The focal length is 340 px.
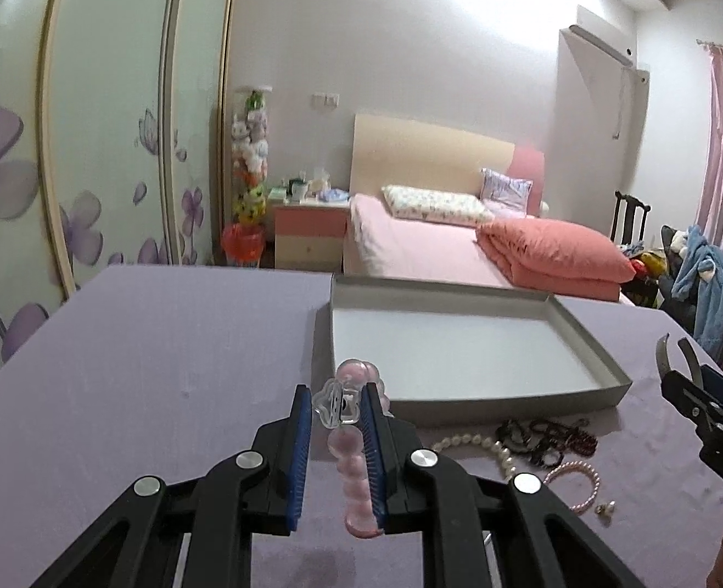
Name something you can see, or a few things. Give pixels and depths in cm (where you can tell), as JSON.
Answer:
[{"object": "white pearl bracelet", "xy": [485, 443]}, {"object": "pink bead bracelet", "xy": [357, 481]}, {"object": "shallow grey box", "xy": [579, 332], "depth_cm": 37.8}]

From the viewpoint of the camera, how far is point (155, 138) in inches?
43.98

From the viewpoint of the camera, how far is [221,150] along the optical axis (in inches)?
75.68

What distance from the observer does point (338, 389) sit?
0.419ft

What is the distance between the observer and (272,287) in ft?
1.413

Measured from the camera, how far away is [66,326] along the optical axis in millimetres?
295

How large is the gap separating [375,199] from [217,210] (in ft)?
3.410

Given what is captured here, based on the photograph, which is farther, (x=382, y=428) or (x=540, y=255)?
(x=540, y=255)

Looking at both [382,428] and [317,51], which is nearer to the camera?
[382,428]

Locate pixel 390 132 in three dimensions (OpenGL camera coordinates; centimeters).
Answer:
(20.3, 105.5, -203.3)

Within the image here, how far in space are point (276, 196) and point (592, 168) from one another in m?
2.579

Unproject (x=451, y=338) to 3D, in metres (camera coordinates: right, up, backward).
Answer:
(0.103, -0.049, -0.375)

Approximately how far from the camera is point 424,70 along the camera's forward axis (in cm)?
189.6

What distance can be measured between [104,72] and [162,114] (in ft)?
1.568

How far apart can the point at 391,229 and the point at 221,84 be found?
1445 mm

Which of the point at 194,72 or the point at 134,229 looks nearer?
the point at 134,229

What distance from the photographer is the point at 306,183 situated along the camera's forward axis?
2035 mm

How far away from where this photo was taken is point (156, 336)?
311 mm
